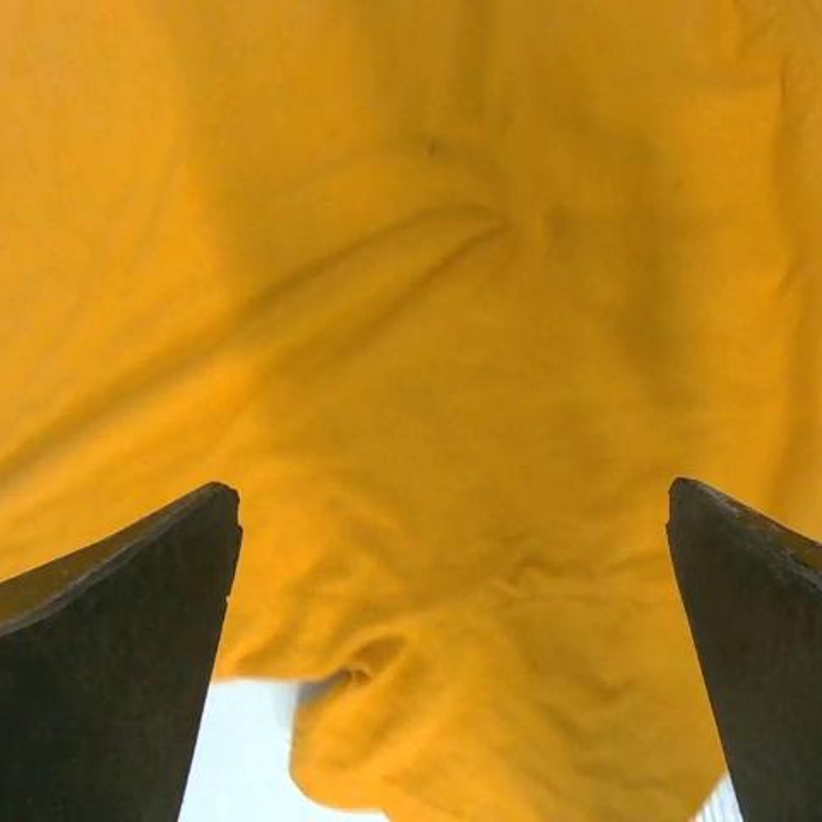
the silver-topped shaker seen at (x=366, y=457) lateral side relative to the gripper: not in frame
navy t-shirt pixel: not found
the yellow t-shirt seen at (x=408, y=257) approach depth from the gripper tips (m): 0.12
